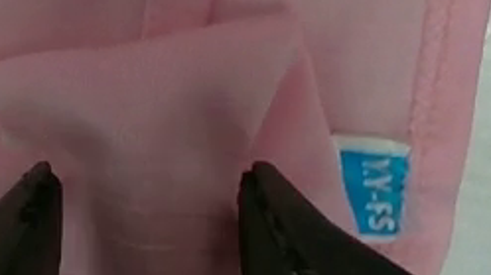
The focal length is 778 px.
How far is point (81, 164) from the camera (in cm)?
15.4
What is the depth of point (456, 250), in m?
0.169
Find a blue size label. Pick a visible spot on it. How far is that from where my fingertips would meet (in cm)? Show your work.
Where the fingertips would meet: pixel (143, 182), depth ~ 14.9 cm
Blue size label: pixel (373, 183), depth ~ 15.9 cm
Ahead = object depth - fingertip depth = 15.9 - 14.9 = 1.0 cm
Right of the fingertips ~ 4.7 cm
Down from the fingertips ~ 0.2 cm
Straight-line distance = sqrt(ahead**2 + right**2 + down**2) = sqrt(1.0**2 + 4.7**2 + 0.2**2) = 4.8 cm
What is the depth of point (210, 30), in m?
0.150
